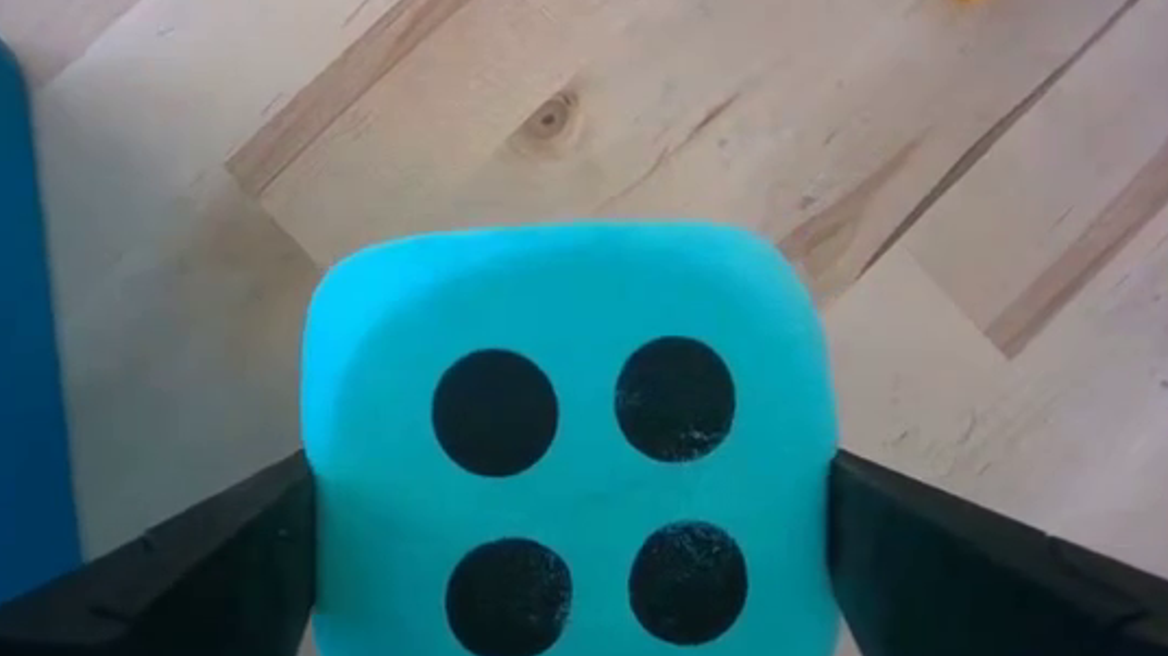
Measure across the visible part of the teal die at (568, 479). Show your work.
Actual size ≈ 7.0 cm
Edges: (317, 479), (824, 479)
Size in pixels = 824 − 317 = 507 px
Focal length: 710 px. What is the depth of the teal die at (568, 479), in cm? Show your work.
Distance = focal length × actual size / size in pixels = 710 × 7.0 / 507 = 9.8 cm
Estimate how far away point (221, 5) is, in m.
0.174
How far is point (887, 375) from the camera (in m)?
0.180
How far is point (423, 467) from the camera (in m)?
0.095
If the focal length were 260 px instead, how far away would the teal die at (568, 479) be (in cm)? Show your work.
Distance = focal length × actual size / size in pixels = 260 × 7.0 / 507 = 3.6 cm
